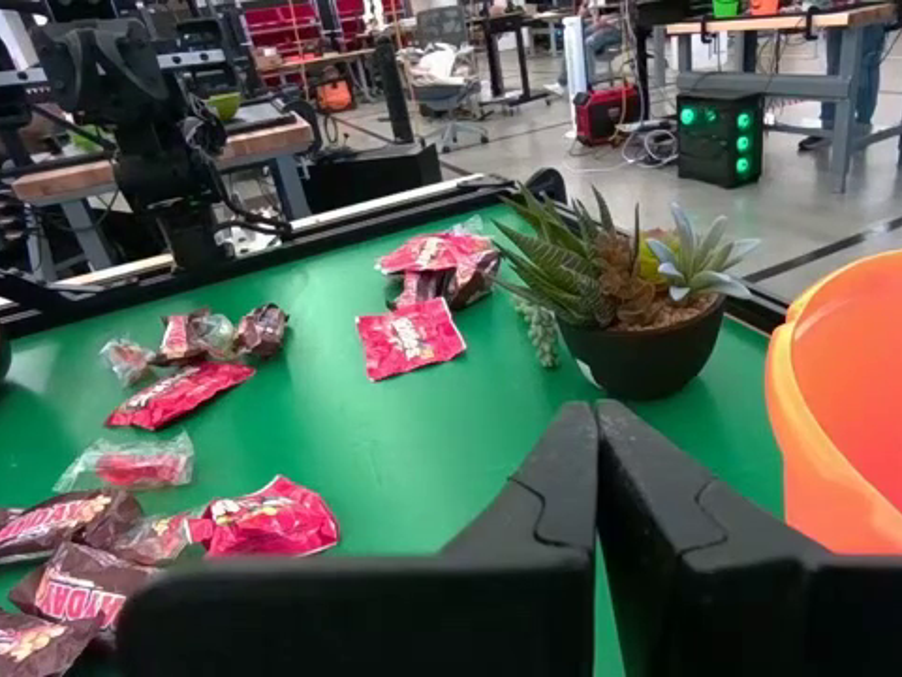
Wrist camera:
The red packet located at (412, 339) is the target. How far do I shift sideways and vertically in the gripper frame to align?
Aligning the claw with the red packet located at (412, 339) in the gripper frame takes 0.099 m left and 0.108 m down.

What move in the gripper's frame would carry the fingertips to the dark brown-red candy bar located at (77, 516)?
You'd move 0.240 m left, 0.138 m down and 0.160 m forward.

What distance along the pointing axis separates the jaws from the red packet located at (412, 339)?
0.333 m forward.

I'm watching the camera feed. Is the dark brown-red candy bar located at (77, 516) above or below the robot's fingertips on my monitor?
The dark brown-red candy bar located at (77, 516) appears below the robot's fingertips in the photo.

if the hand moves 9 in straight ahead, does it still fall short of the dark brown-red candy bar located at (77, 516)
No.

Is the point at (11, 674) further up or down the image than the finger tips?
In the image, the point at (11, 674) appears further down.

